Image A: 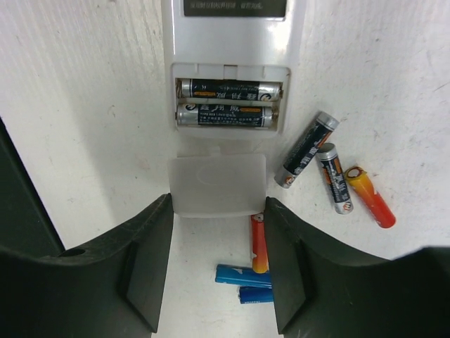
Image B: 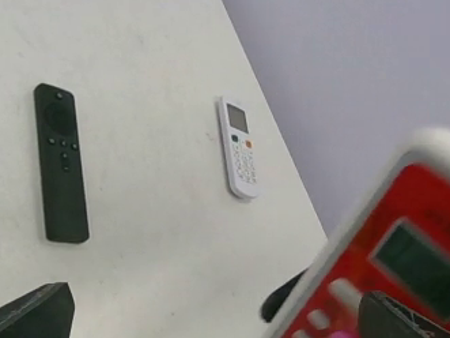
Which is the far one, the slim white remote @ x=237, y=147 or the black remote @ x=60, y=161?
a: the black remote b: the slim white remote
b
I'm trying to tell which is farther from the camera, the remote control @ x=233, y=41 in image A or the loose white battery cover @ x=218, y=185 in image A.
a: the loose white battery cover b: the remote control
a
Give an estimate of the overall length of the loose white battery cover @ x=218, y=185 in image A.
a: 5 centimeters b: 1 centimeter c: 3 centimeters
a
